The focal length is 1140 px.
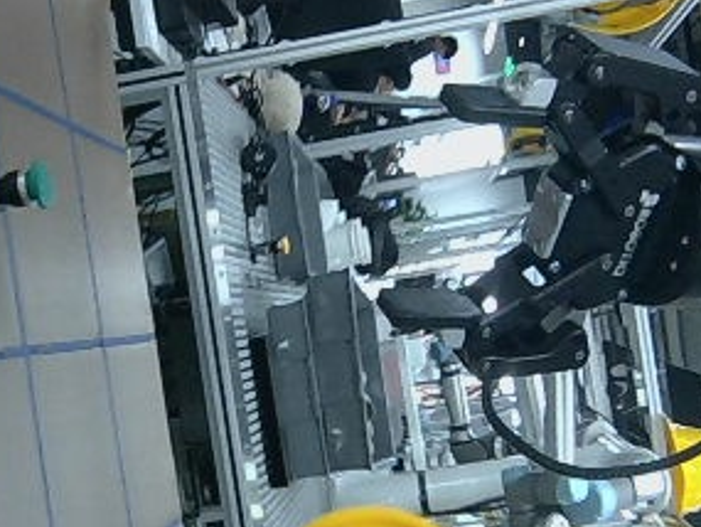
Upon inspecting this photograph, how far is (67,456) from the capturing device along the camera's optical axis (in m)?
1.079

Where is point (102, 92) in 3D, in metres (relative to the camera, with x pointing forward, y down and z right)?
(1.432, -0.215, -0.313)

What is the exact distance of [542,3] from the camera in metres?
1.926

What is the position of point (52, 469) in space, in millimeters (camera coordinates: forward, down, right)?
(1035, 190, -276)

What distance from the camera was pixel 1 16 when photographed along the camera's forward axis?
1.097 meters

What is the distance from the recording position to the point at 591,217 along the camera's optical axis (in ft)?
1.451

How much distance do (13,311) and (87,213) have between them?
0.981 ft

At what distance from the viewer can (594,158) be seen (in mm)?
432

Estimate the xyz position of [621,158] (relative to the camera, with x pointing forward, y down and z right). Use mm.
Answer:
(433, -39, 100)

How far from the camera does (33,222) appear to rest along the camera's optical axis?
108.9 centimetres

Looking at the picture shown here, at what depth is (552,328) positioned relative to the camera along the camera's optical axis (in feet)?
1.470

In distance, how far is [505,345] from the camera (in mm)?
446

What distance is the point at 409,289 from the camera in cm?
43.5
